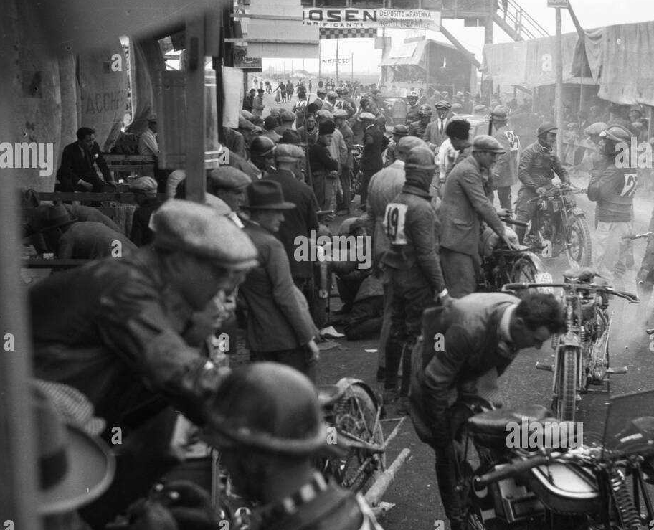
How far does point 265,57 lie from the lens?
13185 millimetres

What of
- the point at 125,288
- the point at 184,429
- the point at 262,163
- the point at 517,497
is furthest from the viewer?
the point at 262,163

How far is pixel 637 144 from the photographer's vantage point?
18.9m

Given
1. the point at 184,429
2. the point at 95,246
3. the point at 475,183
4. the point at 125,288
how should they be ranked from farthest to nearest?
the point at 475,183 → the point at 95,246 → the point at 184,429 → the point at 125,288

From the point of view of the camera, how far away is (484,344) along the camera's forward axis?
4.71 metres

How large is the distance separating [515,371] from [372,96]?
2371 centimetres

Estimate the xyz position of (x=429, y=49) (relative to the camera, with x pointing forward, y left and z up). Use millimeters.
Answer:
(48393, -5393, 11384)

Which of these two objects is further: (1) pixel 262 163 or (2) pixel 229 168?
(1) pixel 262 163

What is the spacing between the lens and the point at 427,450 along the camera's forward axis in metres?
6.68

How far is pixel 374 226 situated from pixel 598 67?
573 inches

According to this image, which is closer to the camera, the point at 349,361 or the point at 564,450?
the point at 564,450

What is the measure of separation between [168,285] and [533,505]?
2.10 m

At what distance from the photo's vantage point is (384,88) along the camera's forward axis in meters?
50.5

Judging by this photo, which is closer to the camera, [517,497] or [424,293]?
[517,497]

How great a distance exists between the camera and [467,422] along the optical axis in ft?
14.8

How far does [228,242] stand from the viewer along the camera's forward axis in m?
2.91

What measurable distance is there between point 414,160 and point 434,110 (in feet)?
45.9

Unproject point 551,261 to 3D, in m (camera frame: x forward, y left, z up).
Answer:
(12.98, -3.20, 0.05)

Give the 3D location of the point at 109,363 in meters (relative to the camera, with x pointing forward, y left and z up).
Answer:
(2.91, 0.69, -0.32)

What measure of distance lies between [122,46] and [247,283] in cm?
1103

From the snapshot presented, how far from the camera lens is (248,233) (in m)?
5.66

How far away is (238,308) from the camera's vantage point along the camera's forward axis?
6.17 m

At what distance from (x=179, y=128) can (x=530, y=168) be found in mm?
8001
